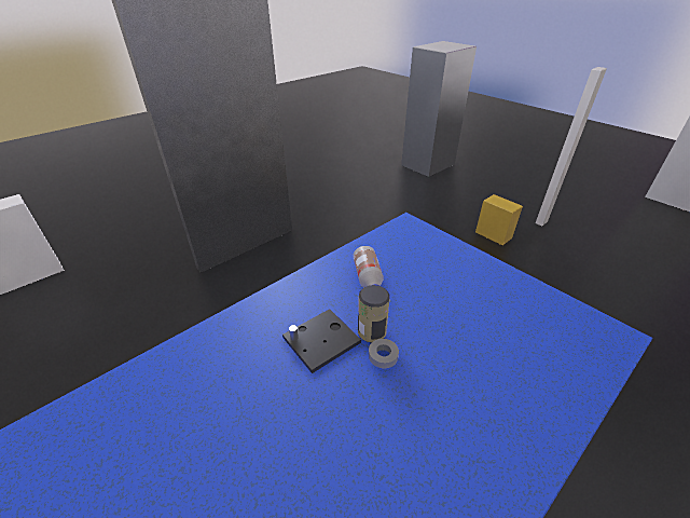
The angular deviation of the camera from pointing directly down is 52 degrees.
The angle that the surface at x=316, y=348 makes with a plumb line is 90 degrees.
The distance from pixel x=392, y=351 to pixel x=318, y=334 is 6.8 inches.
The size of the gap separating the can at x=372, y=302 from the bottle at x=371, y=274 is 2.7 inches.
